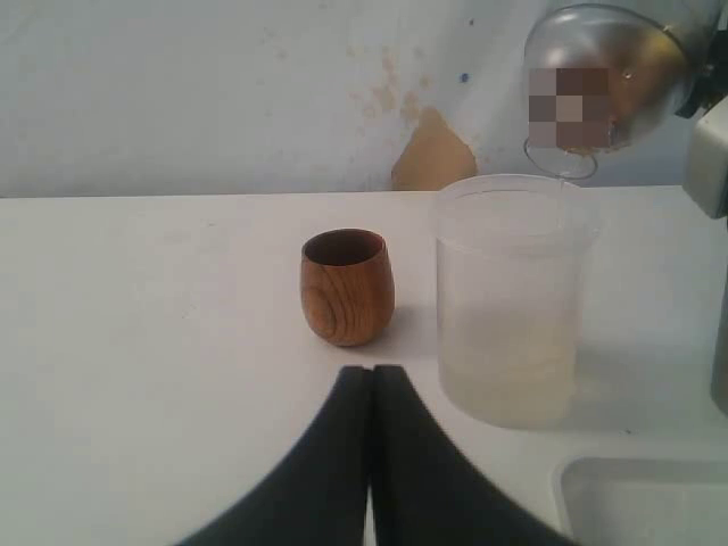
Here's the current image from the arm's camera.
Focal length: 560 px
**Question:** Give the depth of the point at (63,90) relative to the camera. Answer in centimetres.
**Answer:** 69.6 centimetres

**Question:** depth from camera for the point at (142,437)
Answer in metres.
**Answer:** 0.380 metres

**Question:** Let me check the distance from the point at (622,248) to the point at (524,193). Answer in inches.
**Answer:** 10.2 inches

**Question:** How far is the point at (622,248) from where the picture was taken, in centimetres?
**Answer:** 55.1 centimetres

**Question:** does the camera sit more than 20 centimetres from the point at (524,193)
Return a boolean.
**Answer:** true

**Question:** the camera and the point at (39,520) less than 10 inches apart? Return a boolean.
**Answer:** false

